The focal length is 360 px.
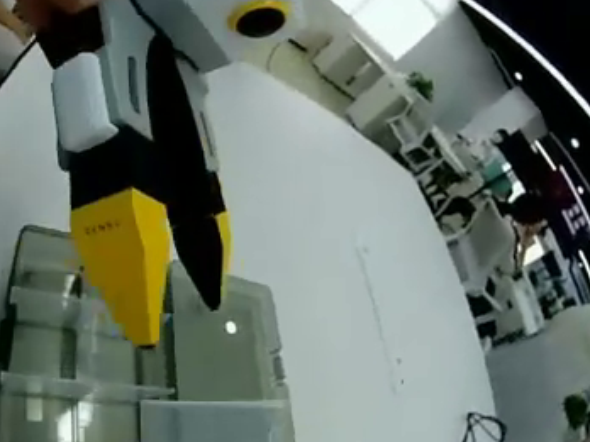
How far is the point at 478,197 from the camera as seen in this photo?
3614 mm

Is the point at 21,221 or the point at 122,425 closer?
the point at 122,425

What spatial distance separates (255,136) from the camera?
59.2 cm

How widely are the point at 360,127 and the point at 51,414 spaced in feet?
12.897

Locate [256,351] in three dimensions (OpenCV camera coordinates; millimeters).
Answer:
(-32, 116, 304)

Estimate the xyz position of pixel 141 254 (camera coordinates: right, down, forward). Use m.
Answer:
(-0.043, 0.009, 0.094)

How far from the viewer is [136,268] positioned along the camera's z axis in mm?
95

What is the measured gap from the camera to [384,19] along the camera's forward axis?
4.468 metres

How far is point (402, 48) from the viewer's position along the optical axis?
476.6 cm

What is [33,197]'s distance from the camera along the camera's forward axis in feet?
0.840

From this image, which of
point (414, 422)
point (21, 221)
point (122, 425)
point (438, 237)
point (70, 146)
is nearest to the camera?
point (70, 146)

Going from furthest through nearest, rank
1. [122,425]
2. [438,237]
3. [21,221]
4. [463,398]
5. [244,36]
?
1. [438,237]
2. [463,398]
3. [21,221]
4. [122,425]
5. [244,36]

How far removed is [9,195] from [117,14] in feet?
0.768

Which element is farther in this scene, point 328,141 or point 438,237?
point 438,237

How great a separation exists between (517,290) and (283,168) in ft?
8.770

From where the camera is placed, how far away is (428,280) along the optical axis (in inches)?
32.34

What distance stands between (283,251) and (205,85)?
297 mm

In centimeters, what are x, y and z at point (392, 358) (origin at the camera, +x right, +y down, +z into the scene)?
(15.9, 20.3, 51.7)

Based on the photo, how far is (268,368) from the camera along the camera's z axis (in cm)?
30.2

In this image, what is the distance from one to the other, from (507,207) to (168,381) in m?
2.271

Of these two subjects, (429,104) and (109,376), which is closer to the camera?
(109,376)

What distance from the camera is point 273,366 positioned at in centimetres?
30.7

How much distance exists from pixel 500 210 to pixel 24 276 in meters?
2.308
